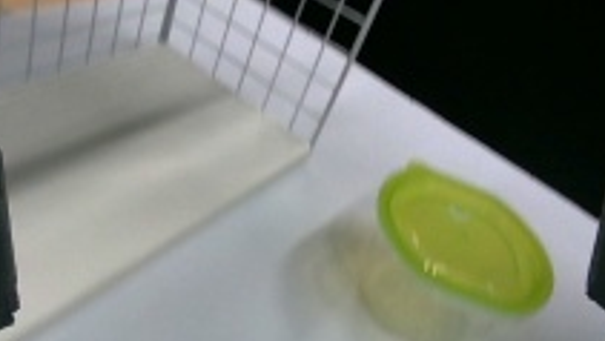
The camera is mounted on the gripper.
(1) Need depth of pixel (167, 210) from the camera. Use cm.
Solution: around 35.1cm
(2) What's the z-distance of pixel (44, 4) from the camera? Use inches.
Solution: around 19.2in
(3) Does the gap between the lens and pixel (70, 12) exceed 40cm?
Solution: yes
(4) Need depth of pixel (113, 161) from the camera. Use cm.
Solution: around 36.3cm
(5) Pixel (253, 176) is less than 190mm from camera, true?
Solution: no
